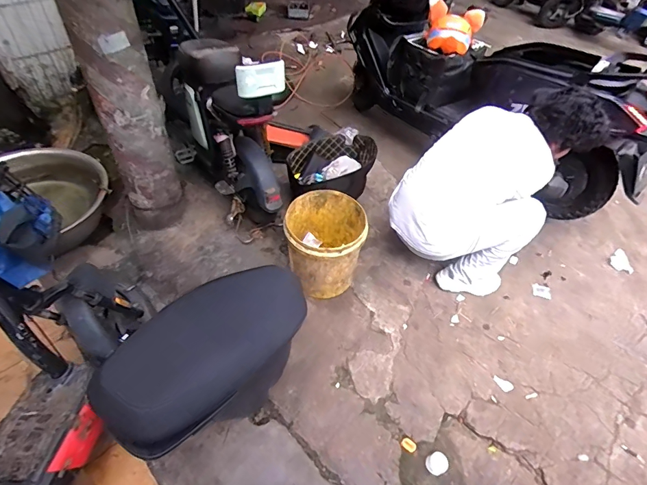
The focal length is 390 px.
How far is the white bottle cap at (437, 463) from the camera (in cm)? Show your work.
Endpoints: (437, 451), (437, 476)
Actual span ~ 8.4 cm
Span in the image = 476 - 451 = 25 px
Depth = focal length * actual span / span in the image = 390 * 8.4 / 25 = 131.0 cm
